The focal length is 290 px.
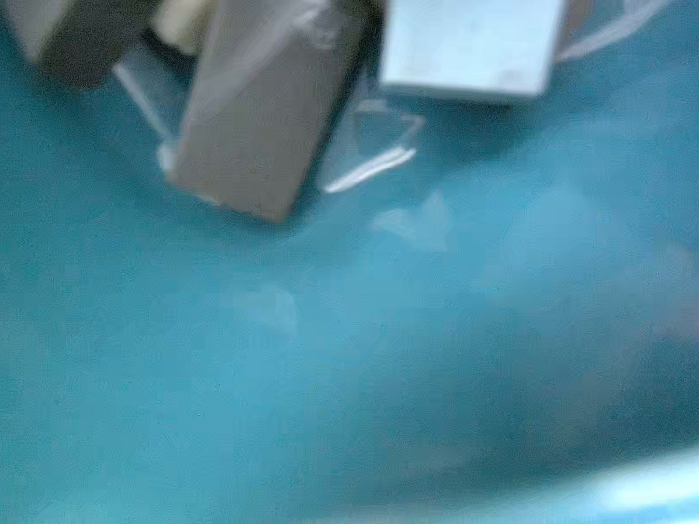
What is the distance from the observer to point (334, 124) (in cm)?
6.4

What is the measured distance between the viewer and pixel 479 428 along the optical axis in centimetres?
5.0

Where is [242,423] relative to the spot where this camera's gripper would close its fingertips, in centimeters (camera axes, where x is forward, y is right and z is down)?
(-3.7, -2.3, -1.9)

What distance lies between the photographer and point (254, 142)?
0.059 metres

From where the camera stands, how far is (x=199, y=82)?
5.4cm

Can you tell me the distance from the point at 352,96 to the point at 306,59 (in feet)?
0.042

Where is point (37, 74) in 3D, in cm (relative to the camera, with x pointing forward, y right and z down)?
(5.9, -6.2, -3.5)

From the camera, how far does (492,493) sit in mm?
49

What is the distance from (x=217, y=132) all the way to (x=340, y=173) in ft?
0.085

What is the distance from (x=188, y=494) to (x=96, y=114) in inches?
3.11

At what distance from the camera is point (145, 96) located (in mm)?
65

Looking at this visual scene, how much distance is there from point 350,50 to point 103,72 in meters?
0.045

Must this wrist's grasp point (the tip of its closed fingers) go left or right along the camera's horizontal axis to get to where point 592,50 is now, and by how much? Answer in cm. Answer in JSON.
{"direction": "right", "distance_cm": 4.0}

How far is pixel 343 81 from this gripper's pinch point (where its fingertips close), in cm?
9.1

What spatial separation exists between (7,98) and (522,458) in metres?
0.108

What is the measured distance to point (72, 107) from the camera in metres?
0.062

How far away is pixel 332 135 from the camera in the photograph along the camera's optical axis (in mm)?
65

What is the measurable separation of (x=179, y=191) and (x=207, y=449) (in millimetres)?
53

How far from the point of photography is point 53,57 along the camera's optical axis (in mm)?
49

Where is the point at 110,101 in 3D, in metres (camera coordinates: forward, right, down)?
(0.065, -0.052, -0.033)

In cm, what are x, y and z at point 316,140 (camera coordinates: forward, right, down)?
(6.2, -0.7, -2.4)
